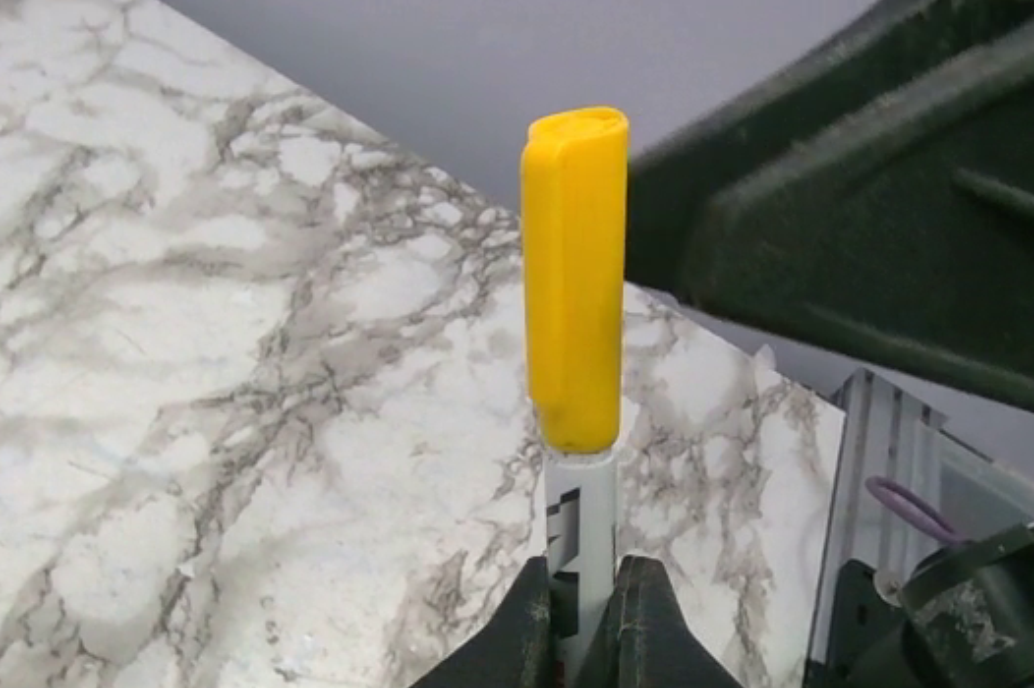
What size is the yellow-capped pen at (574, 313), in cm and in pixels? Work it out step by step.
Real size ~ 4.1 cm
Edge pixels: (574, 111), (574, 451)
Size in pixels = 451 - 111 = 340 px
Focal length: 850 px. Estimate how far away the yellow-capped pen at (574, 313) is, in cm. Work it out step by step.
Distance = focal length * real size / size in pixels = 850 * 4.1 / 340 = 10.2 cm
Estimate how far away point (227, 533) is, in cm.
39.5
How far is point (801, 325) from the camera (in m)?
0.099
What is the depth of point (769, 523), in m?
0.565
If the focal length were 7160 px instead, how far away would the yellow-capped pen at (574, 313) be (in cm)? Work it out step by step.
Distance = focal length * real size / size in pixels = 7160 * 4.1 / 340 = 86.3 cm
